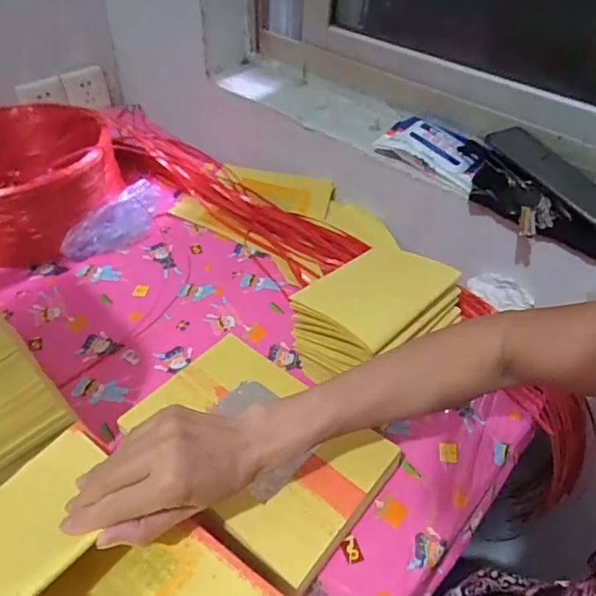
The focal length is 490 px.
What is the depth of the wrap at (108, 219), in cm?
74.2
